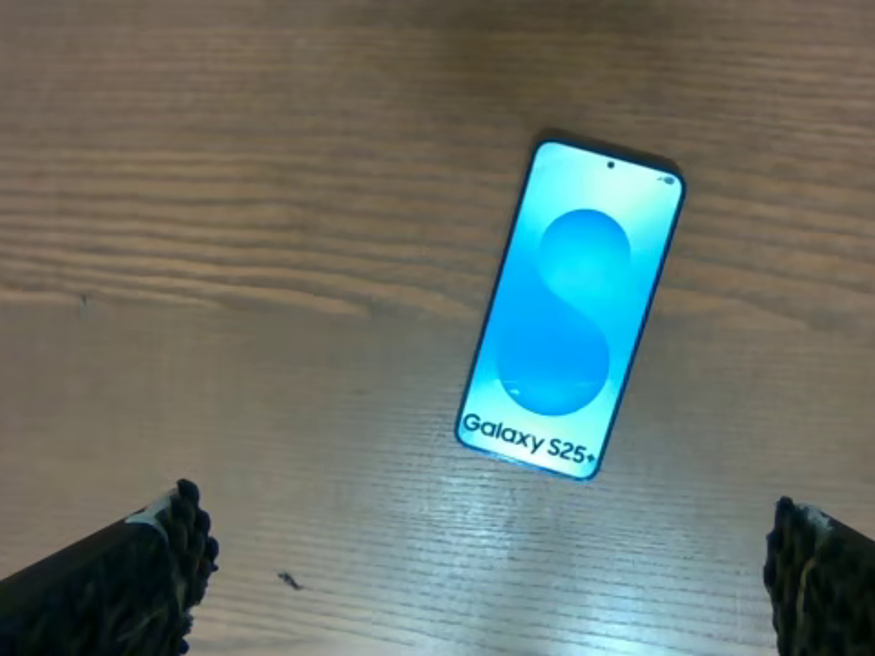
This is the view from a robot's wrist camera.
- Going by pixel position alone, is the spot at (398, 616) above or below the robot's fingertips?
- below
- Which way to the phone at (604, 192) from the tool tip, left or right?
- right
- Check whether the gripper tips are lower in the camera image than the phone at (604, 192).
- yes
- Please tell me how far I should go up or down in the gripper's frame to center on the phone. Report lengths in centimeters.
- up by 0.7 centimetres
